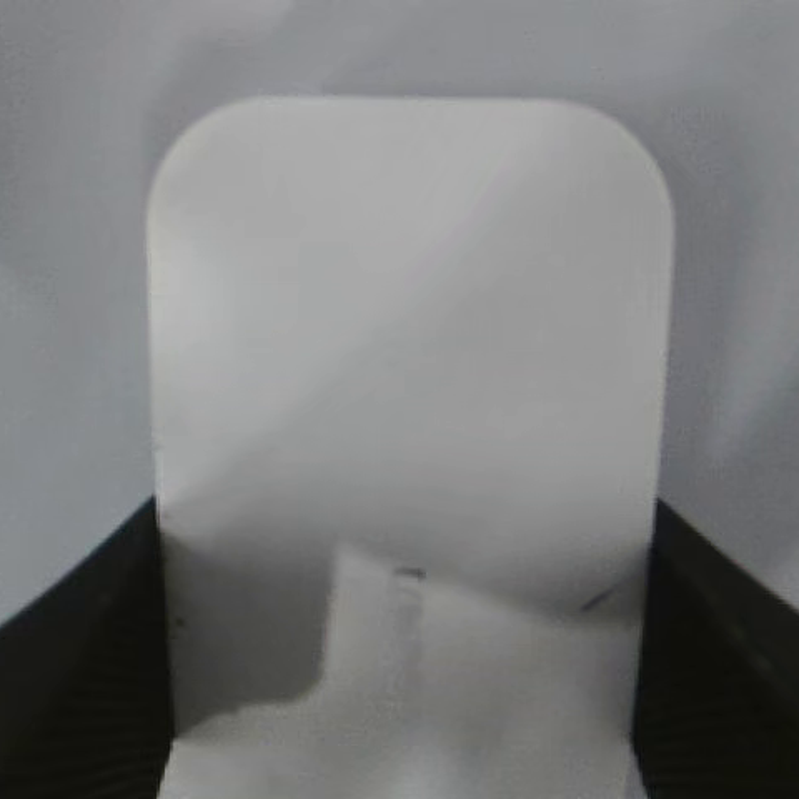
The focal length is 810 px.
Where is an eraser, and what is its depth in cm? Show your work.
Position in the image: (405, 383)
Edge pixels: (155, 448), (660, 448)
Size in pixels = 660 − 155 = 505 px
Actual size ≈ 5.9 cm
Depth = focal length × actual size ÷ size in pixels = 810 × 5.9 ÷ 505 = 9.5 cm
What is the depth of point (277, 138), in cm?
9.0
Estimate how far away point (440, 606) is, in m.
0.099
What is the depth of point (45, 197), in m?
0.125
